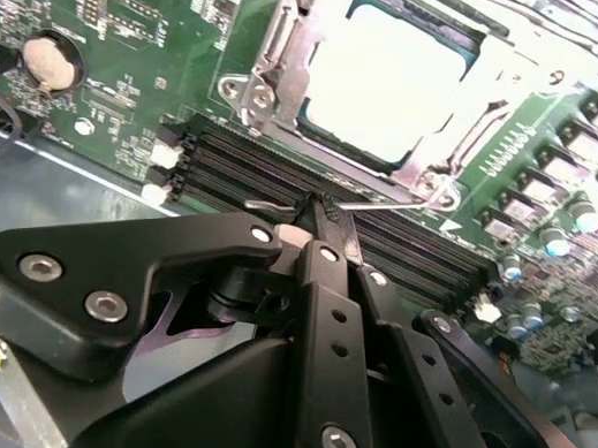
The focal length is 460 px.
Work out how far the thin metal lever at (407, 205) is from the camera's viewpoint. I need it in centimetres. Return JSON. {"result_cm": 18}
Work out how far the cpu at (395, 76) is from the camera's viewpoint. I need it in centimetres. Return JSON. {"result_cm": 15}
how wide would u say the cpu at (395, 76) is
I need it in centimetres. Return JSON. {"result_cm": 5}
